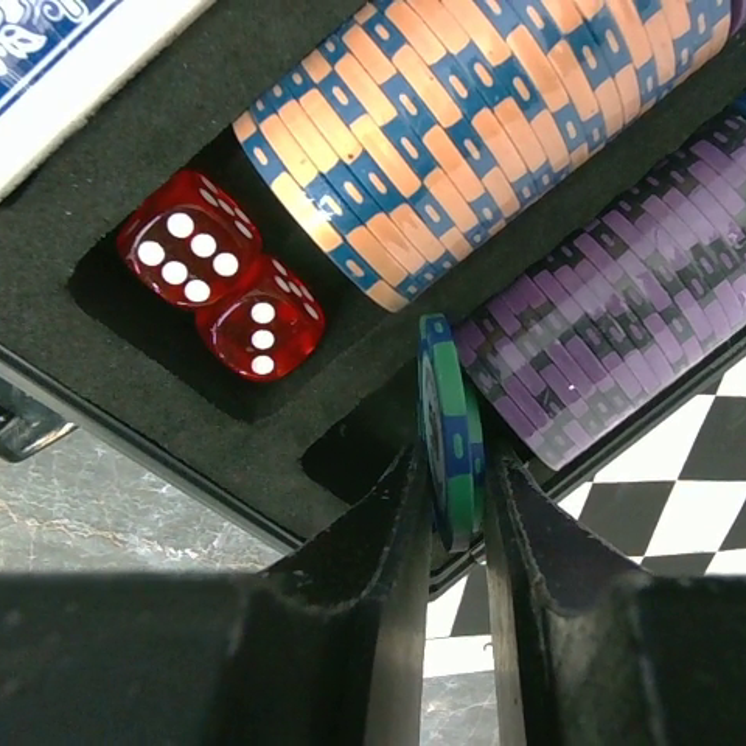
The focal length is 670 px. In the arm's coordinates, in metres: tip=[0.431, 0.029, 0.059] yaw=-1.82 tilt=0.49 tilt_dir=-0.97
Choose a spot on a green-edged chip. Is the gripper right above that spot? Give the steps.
Green-edged chip: at (449, 420)
Where the gripper would land: (403, 356)
Offset right in the picture ~ -0.010 m, ignoring height (the point only appears right of the landing spot because of the viewpoint)
Offset up in the picture ~ 0.026 m, ignoring height (the point only appears below the landing spot because of the viewpoint)
Picture right, in the arm's axes = (cos(yaw), sin(yaw)) = (cos(-1.82), sin(-1.82)) = (-0.247, -0.969)
Picture up, in the arm's axes = (-sin(yaw), cos(yaw)) = (0.969, -0.247)
Move = offset right * picture right + offset up * picture up = -0.010 * (-0.247, -0.969) + 0.026 * (0.969, -0.247) = (0.028, 0.003) m
Goal = tip + move = (0.431, 0.029) + (0.028, 0.003) = (0.459, 0.032) m
Distance to move = sqrt(0.028**2 + 0.003**2) = 0.028 m
Lined up (within 0.02 m)? 0.028 >= 0.02, so no
